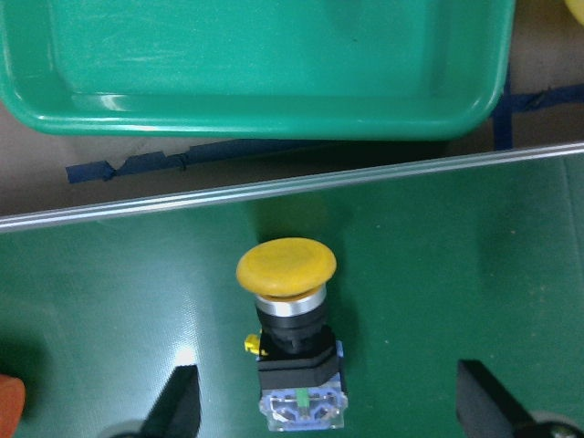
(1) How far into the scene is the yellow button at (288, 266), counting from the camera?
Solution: About 6.7 in
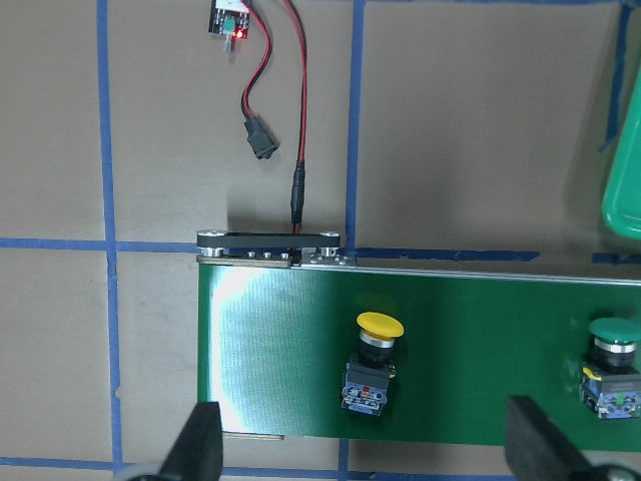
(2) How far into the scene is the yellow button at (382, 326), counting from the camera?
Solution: About 14.8 in
